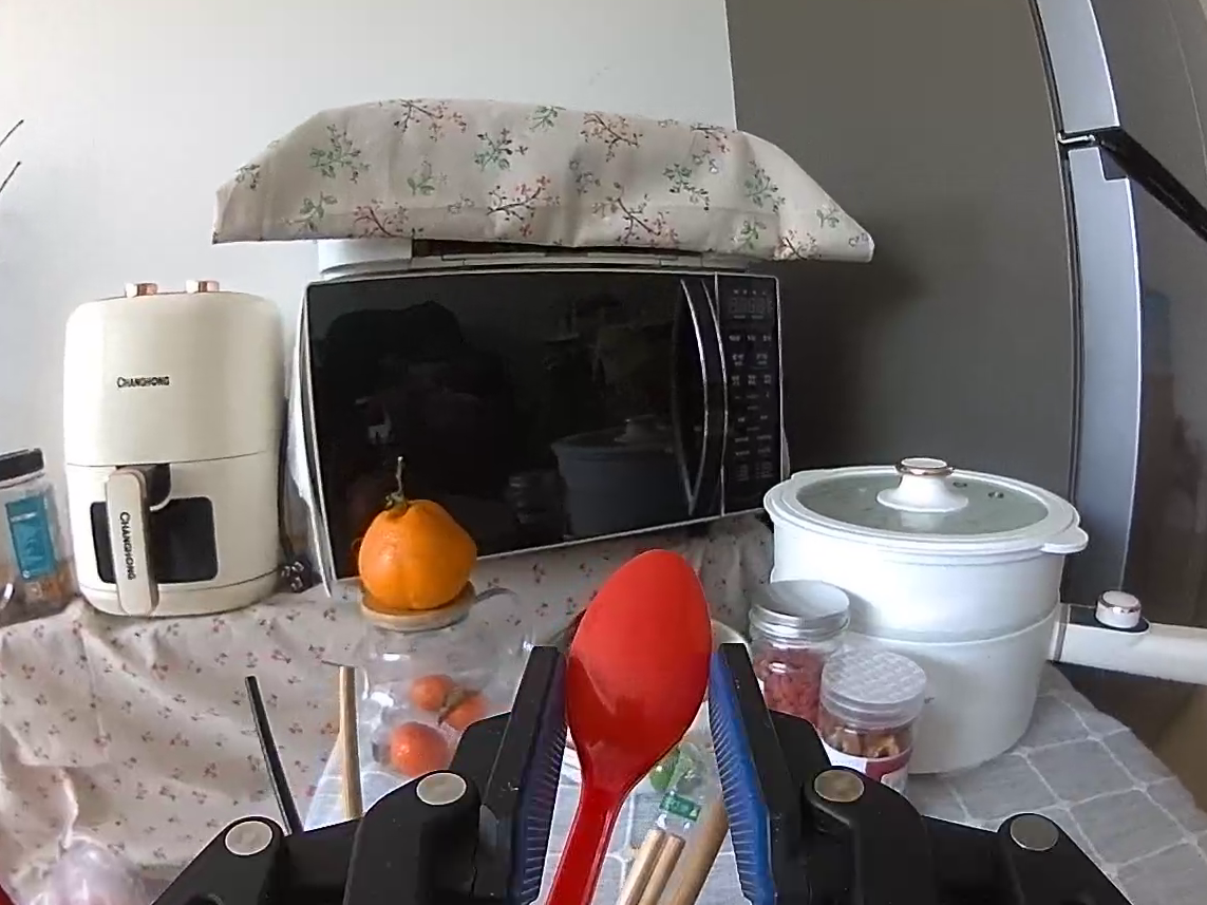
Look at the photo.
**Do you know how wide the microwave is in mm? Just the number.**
246

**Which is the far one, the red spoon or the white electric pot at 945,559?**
white electric pot

